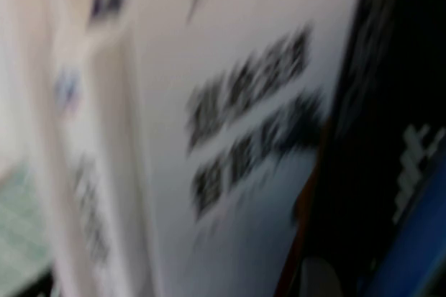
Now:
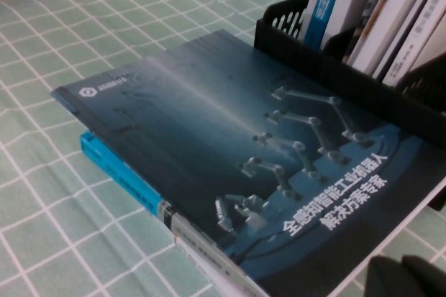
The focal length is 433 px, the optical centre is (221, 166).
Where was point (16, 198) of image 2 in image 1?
out of view
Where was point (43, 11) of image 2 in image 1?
out of view
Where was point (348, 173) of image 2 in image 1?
out of view
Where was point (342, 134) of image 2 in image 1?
out of view
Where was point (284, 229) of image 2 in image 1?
out of view
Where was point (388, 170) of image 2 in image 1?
out of view
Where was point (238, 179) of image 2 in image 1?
out of view
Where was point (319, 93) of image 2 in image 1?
out of view
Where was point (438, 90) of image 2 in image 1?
out of view
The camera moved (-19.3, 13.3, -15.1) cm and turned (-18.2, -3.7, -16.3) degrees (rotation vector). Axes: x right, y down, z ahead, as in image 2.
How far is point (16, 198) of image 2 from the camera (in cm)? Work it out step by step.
Same point in image 1: out of view, so can't triangulate
Depth: about 43.0 cm
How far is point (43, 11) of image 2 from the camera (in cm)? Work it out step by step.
Same point in image 1: out of view, so can't triangulate
Depth: about 67.0 cm
